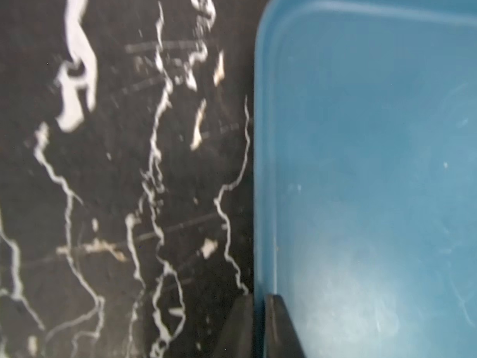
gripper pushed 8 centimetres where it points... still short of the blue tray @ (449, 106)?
no
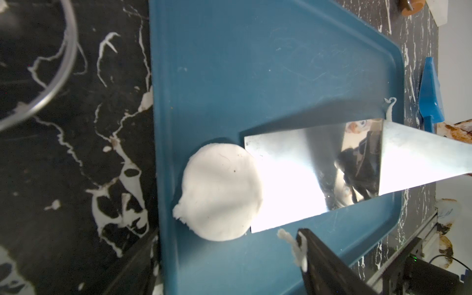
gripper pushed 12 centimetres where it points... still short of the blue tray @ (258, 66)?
no
